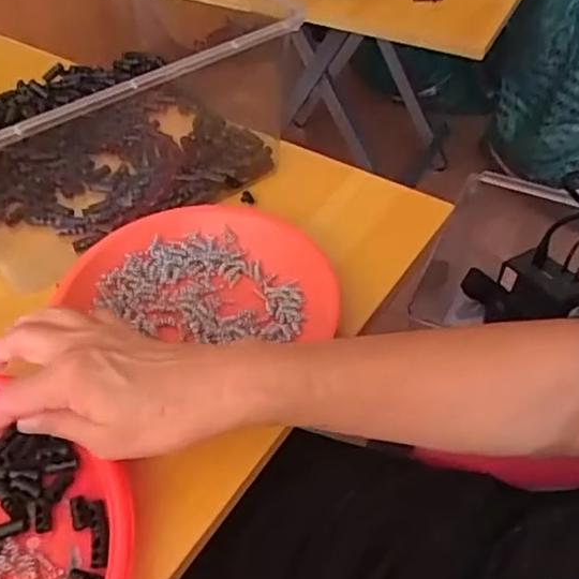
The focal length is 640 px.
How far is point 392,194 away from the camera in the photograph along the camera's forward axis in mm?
545

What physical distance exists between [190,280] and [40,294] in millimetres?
114

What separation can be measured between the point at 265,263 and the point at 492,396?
213 millimetres

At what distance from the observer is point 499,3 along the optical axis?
0.99 meters

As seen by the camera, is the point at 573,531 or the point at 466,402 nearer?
the point at 573,531

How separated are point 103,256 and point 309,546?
0.26 m

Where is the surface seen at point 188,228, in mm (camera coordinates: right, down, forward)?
(-80, -48, 506)

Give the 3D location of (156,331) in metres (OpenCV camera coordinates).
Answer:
(-0.095, 0.030, 0.454)

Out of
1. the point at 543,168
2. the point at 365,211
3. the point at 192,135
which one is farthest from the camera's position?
the point at 543,168

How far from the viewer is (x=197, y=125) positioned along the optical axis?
627 millimetres

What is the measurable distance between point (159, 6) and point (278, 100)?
9.28 inches

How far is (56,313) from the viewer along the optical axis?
380 mm

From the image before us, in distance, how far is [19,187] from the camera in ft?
1.85

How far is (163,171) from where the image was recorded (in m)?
0.56

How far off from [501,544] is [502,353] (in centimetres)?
9.8

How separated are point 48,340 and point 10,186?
26.1cm

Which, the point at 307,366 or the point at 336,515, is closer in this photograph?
the point at 307,366

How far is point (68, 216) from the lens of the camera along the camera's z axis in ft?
1.74

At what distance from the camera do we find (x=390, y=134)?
4.890 ft

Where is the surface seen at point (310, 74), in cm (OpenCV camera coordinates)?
(3.5, -35.6, 105.6)

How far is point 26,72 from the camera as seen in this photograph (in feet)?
2.42

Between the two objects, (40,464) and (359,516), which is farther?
(359,516)

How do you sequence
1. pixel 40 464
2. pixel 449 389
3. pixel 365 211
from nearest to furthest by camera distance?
pixel 449 389
pixel 40 464
pixel 365 211
